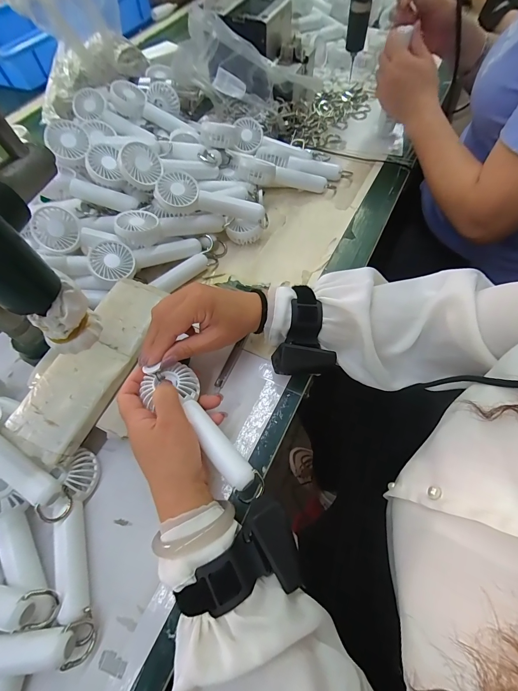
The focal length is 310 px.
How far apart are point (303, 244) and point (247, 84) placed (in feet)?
1.144

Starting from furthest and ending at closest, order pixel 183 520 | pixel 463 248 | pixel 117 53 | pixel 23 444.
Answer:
pixel 117 53, pixel 463 248, pixel 23 444, pixel 183 520

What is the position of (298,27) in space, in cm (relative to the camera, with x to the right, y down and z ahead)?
(9.3, -75.1, 72.7)

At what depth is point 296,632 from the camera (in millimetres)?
231

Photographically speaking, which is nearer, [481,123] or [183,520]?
[183,520]

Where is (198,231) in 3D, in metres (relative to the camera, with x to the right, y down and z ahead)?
(-0.088, -0.165, 0.447)

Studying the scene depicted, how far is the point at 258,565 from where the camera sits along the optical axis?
0.249m

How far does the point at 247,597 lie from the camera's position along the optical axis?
23.1 centimetres

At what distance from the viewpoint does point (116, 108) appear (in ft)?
1.743

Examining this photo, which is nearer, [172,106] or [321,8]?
[172,106]

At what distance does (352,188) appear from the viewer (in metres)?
0.530

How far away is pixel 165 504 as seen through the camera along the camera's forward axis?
0.817 ft

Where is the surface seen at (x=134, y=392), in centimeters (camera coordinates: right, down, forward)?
(-12.5, 4.7, 30.8)

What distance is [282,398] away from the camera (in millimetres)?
361

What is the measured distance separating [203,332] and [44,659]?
28.4 cm

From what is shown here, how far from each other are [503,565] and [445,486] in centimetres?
5.5

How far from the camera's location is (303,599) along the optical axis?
0.865ft

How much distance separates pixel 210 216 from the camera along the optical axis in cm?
44.1

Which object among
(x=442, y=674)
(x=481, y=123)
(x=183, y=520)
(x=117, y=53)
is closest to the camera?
(x=442, y=674)

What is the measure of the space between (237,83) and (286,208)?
0.904 feet

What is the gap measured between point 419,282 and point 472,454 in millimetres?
217

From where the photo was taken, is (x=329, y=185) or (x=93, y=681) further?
(x=329, y=185)

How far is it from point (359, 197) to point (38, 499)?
0.580 m
